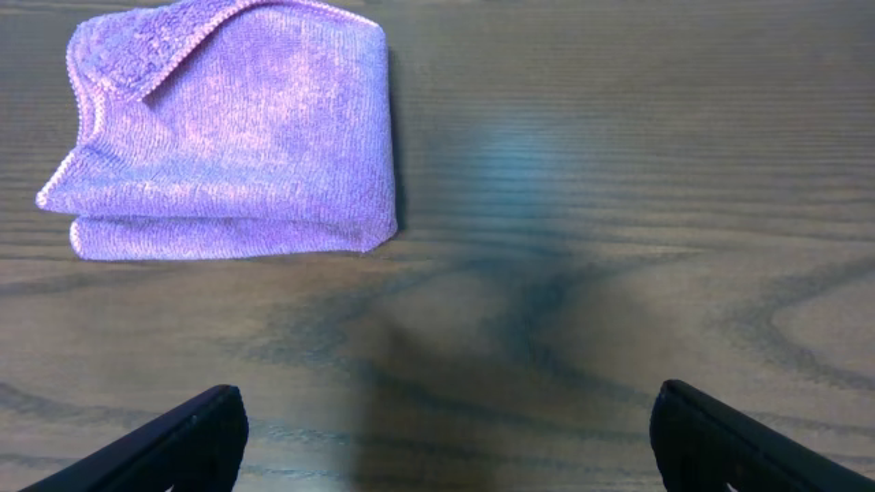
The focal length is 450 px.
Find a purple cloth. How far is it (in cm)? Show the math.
Pixel: (226, 164)
Edge pixels: (78, 134), (390, 122)
Size in the image = √((390 - 78)² + (134 - 122)²) = 312 px
True size ≈ 14.5 cm
Distance from the camera = focal length · true size / size in the image = 450 · 14.5 / 312 = 20.9 cm
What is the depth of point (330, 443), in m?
0.181
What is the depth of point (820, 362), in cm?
19.2
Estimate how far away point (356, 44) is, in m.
0.213
